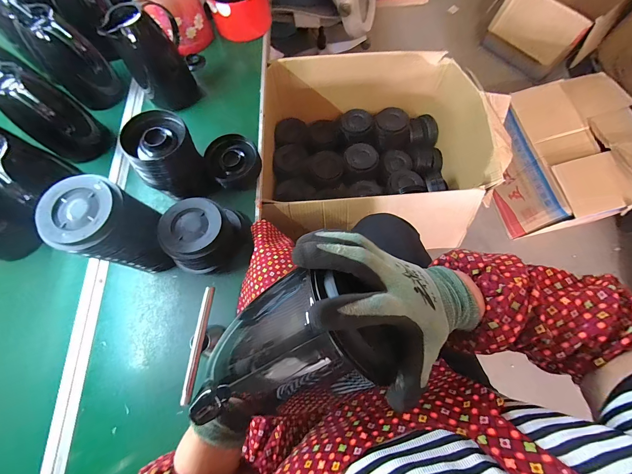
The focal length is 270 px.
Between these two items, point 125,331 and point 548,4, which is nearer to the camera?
point 125,331

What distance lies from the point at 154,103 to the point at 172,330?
0.59 metres

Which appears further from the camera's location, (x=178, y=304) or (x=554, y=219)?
(x=554, y=219)

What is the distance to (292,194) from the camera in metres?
0.95

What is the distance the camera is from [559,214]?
1100 millimetres

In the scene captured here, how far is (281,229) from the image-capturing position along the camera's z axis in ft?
2.30

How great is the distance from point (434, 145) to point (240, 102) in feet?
2.29

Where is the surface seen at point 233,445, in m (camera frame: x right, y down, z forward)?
(-0.093, 0.233, 0.301)

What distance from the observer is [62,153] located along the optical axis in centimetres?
66.2

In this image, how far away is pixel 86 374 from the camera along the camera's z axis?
21.14 inches

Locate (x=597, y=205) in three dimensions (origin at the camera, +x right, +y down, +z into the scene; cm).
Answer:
(118.0, -13.2, 112.5)

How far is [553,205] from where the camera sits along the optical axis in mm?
1105

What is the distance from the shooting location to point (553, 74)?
61.69 inches

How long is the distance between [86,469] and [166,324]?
10.29 inches

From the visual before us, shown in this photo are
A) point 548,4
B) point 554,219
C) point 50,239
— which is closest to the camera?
point 50,239

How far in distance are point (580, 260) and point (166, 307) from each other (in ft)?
5.82

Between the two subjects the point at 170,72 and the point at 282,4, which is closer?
the point at 170,72

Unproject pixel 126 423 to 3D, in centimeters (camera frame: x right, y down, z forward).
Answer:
(-35.6, 34.9, 50.5)

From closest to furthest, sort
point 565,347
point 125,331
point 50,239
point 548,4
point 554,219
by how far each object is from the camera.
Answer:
1. point 565,347
2. point 50,239
3. point 125,331
4. point 554,219
5. point 548,4

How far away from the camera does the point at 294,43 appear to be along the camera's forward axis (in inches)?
61.79

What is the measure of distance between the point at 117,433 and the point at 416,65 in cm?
121.9

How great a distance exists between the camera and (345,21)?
1.20 m

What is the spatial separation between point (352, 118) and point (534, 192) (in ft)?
2.86
